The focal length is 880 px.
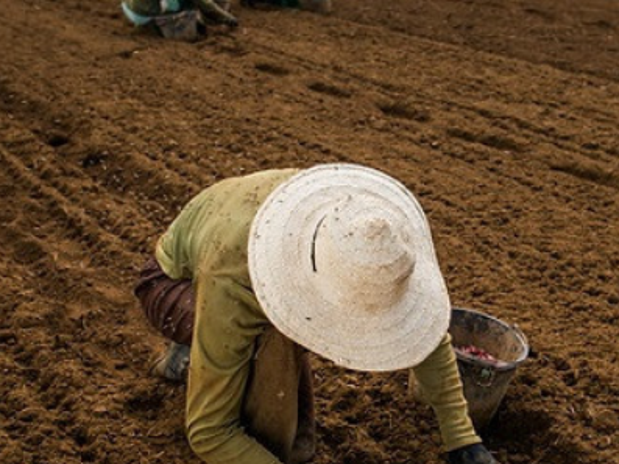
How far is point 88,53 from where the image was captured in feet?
20.8

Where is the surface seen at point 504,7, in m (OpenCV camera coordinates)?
(1.85, -2.14, 8.27)

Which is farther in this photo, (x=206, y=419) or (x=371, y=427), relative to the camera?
(x=371, y=427)

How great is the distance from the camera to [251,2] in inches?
322

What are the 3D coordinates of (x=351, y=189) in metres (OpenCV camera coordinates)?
(0.09, -0.09, 1.94)

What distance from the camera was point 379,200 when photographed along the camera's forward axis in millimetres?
1913

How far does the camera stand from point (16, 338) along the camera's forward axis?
3.21 meters

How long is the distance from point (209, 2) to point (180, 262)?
5040 mm

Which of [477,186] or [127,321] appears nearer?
[127,321]

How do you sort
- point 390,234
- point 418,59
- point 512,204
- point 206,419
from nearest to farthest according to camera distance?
point 390,234, point 206,419, point 512,204, point 418,59

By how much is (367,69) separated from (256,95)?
1014mm

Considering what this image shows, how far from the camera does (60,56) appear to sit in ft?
20.4

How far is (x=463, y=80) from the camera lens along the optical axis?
235 inches

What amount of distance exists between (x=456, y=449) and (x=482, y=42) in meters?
5.16

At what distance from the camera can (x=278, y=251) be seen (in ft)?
6.15

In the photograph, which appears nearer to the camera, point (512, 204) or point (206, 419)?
point (206, 419)

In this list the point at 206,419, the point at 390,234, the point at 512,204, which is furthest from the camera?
the point at 512,204

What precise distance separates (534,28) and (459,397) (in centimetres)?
578

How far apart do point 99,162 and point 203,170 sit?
1.82 feet

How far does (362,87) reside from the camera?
5765 millimetres

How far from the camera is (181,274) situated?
2.45 metres

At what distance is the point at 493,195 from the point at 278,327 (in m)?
2.60

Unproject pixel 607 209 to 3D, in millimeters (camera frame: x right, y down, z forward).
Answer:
(1417, -108, 4099)
